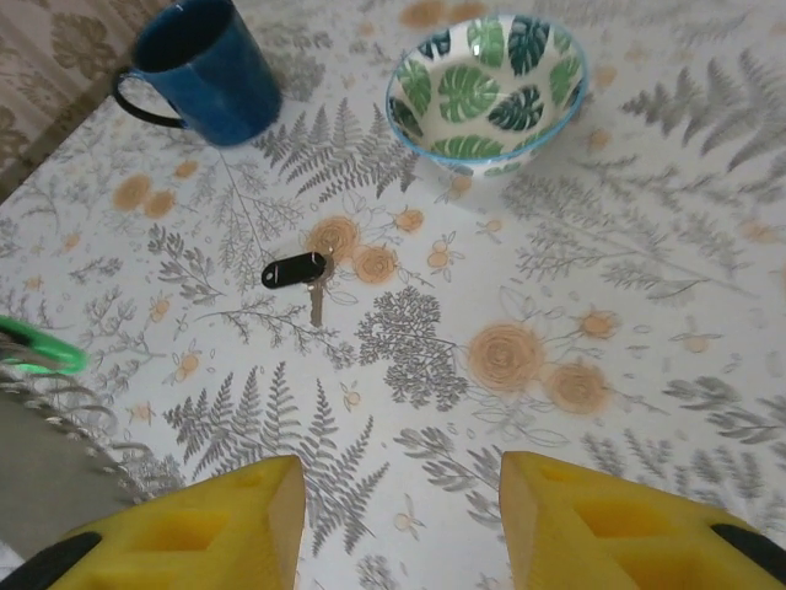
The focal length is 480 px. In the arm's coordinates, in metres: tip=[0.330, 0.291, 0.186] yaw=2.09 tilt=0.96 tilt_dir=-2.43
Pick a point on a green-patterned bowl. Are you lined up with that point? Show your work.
Green-patterned bowl: at (493, 85)
Going straight down, the gripper lands at: (493, 522)
Offset right in the image: about 0.034 m
Offset up in the image: about 0.280 m
Image right, in the arm's axes = (cos(yaw), sin(yaw)) = (cos(2.09), sin(2.09)) = (-0.496, 0.868)
Image up, in the arm's axes = (-sin(yaw), cos(yaw)) = (-0.868, -0.496)
Move = offset right * image right + offset up * image up = 0.034 * (-0.496, 0.868) + 0.280 * (-0.868, -0.496) = (-0.260, -0.109) m
New position = tip + move = (0.330, 0.291) + (-0.260, -0.109) = (0.070, 0.182) m
Length of the move = sqrt((-0.260)^2 + (-0.109)^2) = 0.282 m
Lined up (within 0.02 m)? 0.282 >= 0.02, so no
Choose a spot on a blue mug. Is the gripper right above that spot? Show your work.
Blue mug: at (227, 103)
Going straight down, the gripper lands at: (493, 522)
Offset right in the image: about -0.167 m
Offset up in the image: about 0.299 m
Image right, in the arm's axes = (cos(yaw), sin(yaw)) = (cos(2.09), sin(2.09)) = (-0.496, 0.868)
Image up, in the arm's axes = (-sin(yaw), cos(yaw)) = (-0.868, -0.496)
Move = offset right * image right + offset up * image up = -0.167 * (-0.496, 0.868) + 0.299 * (-0.868, -0.496) = (-0.177, -0.293) m
New position = tip + move = (0.330, 0.291) + (-0.177, -0.293) = (0.153, -0.002) m
Length of the move = sqrt((-0.177)^2 + (-0.293)^2) = 0.342 m
Lined up (within 0.02 m)? 0.342 >= 0.02, so no
